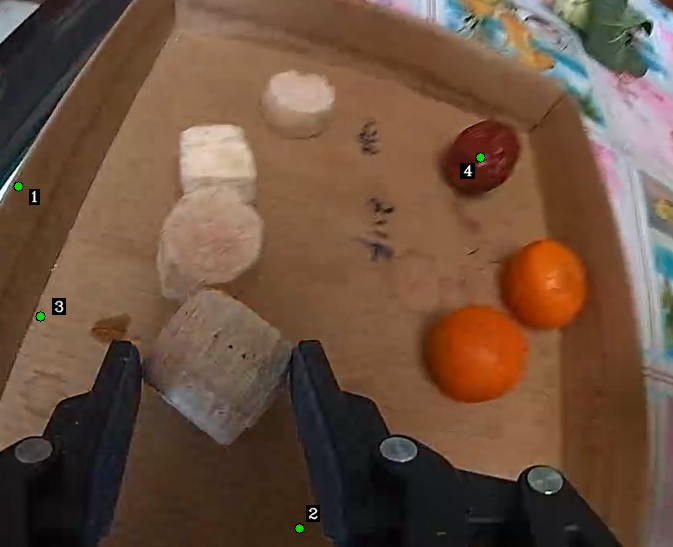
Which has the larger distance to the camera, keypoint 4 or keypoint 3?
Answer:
keypoint 4
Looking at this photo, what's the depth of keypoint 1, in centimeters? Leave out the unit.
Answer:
11.1
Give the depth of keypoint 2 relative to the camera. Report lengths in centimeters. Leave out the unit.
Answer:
12.9
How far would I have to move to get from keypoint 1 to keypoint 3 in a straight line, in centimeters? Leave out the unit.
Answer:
4.1
